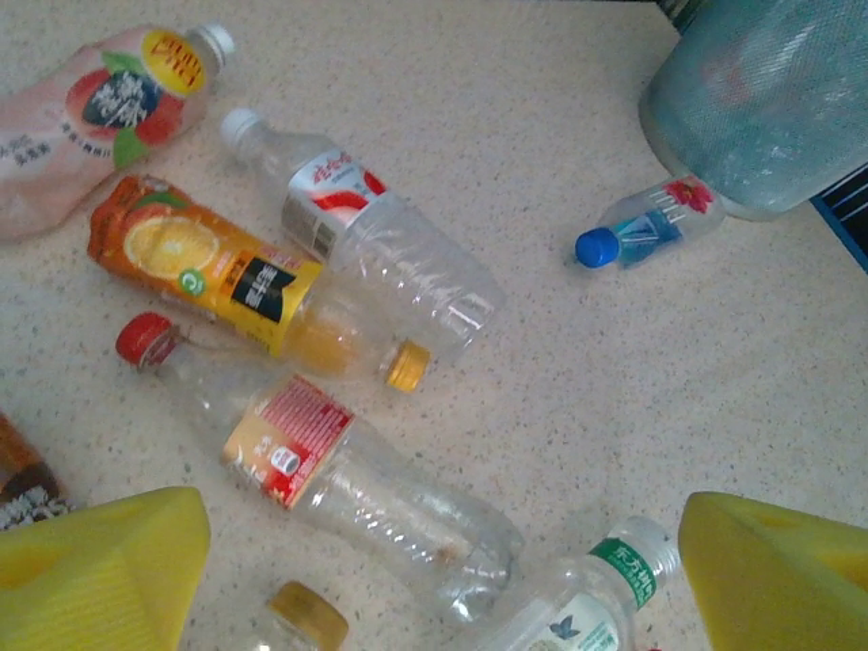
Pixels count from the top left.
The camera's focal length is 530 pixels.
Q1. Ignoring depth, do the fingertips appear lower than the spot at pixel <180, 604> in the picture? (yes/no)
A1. No.

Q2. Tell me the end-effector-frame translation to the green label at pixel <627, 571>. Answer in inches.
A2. Measured from the fingertips in the gripper's frame, the green label at pixel <627, 571> lies 4.2 inches right, 7.4 inches down and 5.4 inches forward.

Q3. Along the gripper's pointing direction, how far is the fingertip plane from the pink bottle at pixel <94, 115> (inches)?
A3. About 10.5 inches along the axis.

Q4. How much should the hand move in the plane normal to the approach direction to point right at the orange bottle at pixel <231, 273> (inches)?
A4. It's 4.6 inches left and 1.4 inches down in the gripper's frame.

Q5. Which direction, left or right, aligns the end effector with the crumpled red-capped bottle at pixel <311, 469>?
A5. Left.

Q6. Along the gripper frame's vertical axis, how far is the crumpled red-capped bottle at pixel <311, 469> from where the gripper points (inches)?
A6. Shift 4.3 inches down.

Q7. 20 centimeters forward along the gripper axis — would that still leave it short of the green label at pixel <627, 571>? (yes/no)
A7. no

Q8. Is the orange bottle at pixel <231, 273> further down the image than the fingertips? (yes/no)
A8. No.

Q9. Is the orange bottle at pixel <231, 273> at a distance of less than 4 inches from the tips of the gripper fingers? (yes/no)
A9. no

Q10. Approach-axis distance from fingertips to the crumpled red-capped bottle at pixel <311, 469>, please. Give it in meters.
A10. I'd say 0.130 meters.

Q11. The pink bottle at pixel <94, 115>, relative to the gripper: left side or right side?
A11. Left, no doubt.

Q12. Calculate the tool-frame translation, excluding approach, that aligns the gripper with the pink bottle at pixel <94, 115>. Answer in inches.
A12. The sideways and vertical offset from the gripper's axis to the pink bottle at pixel <94, 115> is 8.3 inches left and 1.6 inches up.

